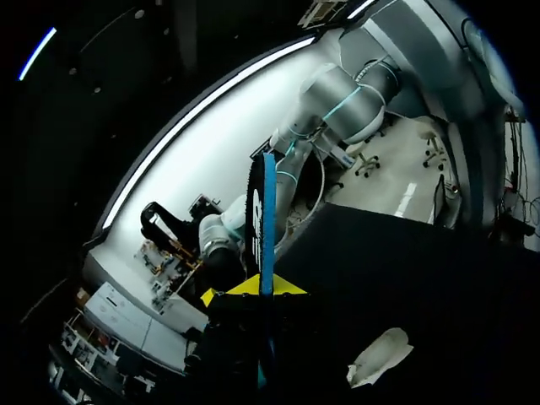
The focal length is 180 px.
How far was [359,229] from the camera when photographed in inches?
26.55

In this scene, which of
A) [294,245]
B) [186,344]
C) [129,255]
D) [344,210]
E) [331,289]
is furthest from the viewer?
[129,255]

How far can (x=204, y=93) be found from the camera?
2405mm

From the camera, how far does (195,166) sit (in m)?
2.878

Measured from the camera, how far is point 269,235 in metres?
0.090

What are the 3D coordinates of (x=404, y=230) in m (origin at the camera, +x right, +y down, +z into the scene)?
(0.468, 0.083, 0.480)

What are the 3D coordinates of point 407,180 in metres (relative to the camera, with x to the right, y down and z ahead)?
(1.521, -0.282, 1.499)

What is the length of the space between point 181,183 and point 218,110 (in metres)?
1.514

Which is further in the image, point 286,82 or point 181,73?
point 286,82

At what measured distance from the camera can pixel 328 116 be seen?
314 millimetres

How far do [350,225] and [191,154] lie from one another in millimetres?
2899

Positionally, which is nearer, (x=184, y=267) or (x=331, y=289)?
(x=331, y=289)

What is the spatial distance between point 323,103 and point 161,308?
11.922 ft

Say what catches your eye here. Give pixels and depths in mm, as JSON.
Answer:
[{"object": "insole", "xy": [266, 218], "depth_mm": 90}]

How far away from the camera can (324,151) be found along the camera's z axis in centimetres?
297.2

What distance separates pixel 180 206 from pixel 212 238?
2841 mm

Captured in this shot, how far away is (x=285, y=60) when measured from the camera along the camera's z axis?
3.038 meters

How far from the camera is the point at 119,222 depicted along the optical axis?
2.596 m
